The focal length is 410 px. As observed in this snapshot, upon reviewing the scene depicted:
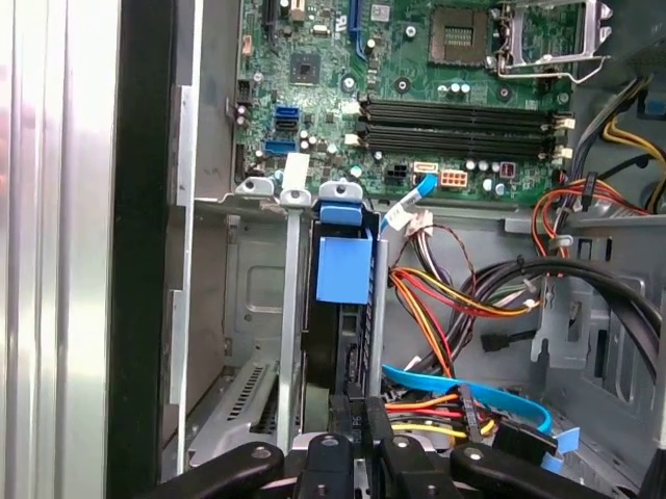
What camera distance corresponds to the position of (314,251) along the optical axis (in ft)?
0.558

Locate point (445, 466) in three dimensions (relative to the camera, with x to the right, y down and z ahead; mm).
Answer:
(29, 54, 105)

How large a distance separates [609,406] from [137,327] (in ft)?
0.871

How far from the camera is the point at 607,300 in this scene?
235mm

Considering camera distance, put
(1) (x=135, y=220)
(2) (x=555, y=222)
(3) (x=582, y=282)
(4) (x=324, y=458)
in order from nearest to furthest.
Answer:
1. (4) (x=324, y=458)
2. (1) (x=135, y=220)
3. (3) (x=582, y=282)
4. (2) (x=555, y=222)

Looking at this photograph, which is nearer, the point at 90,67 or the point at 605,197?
the point at 605,197

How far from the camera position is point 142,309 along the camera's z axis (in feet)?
0.497

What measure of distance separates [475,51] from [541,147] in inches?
3.38

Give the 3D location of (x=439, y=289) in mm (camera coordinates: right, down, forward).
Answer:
(67, 22, 260)

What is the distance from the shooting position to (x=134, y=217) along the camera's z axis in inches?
5.88

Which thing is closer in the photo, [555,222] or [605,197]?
[605,197]

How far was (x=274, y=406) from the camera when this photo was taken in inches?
9.78

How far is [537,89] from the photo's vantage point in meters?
0.303

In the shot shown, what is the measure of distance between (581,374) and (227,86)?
311 millimetres

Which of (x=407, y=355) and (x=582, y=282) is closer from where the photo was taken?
(x=582, y=282)

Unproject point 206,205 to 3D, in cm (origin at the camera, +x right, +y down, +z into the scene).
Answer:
(-5.6, -2.2, 18.2)

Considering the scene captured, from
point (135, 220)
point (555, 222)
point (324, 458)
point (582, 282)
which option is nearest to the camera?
point (324, 458)

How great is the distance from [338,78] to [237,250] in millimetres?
150

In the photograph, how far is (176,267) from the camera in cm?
15.7

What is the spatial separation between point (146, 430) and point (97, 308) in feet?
0.690

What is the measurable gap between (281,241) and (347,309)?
6.34 inches

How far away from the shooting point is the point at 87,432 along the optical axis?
332 millimetres

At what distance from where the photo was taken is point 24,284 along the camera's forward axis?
32.4 centimetres
